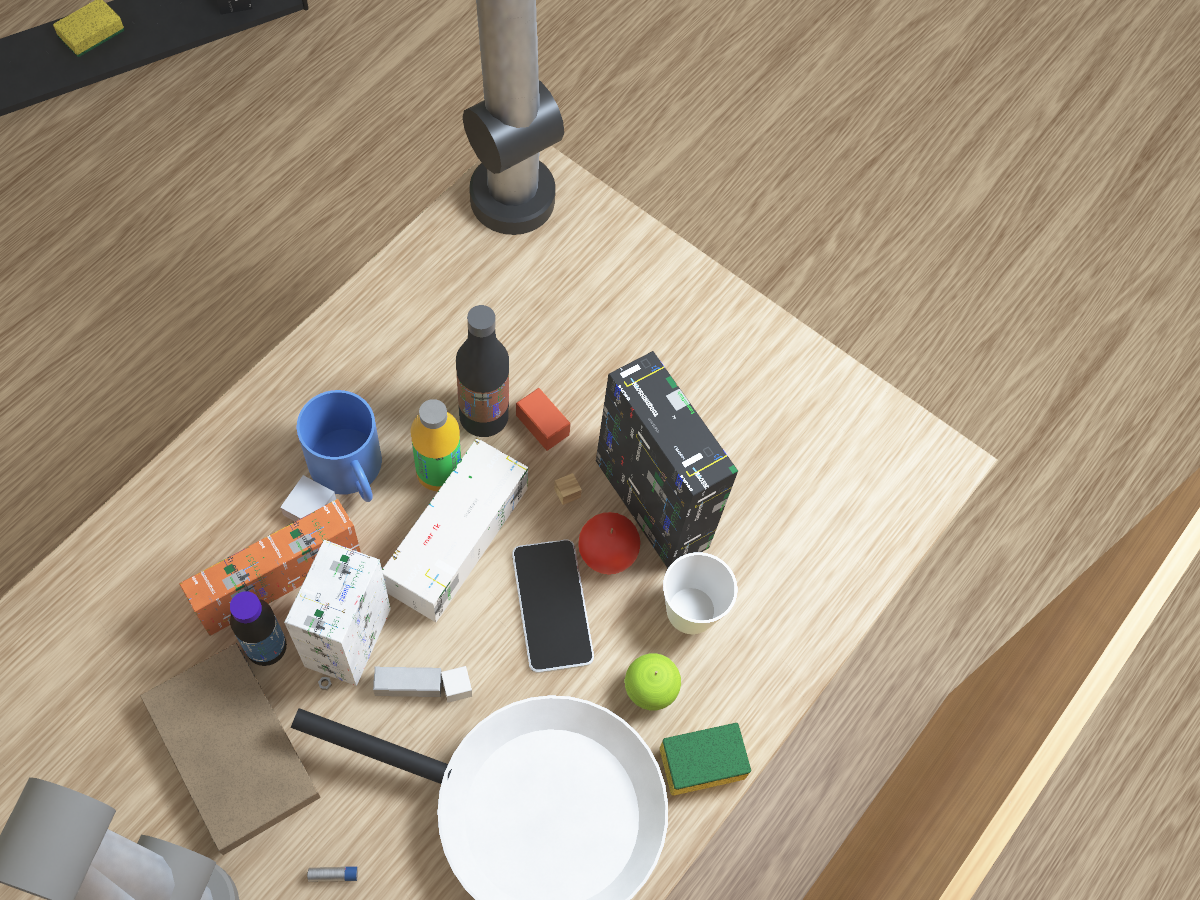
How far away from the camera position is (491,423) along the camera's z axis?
1617 mm

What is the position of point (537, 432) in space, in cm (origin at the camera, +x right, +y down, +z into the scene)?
(-7.5, -2.1, 163.0)

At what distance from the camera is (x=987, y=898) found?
2147mm

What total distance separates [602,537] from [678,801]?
29.9 centimetres

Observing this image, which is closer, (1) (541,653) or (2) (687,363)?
(1) (541,653)

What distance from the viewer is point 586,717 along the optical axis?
1480 millimetres

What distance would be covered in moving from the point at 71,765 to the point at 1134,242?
2187mm

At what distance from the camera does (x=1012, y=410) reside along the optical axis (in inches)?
99.51

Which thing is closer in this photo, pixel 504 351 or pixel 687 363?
pixel 504 351

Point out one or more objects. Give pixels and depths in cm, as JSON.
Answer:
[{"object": "mug", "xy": [337, 436], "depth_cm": 163.0}, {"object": "cube", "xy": [567, 489], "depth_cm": 159.8}]

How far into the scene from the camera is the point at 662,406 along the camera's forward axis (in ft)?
4.694

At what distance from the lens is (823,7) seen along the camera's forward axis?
2922 mm

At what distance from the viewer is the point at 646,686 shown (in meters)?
1.472

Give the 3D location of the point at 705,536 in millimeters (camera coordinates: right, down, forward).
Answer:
(120, 98, 1549)

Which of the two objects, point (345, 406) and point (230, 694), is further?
point (345, 406)

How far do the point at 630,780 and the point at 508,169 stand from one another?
0.748 m

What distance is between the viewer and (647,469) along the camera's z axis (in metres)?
1.480

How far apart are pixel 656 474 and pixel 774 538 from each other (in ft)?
0.742
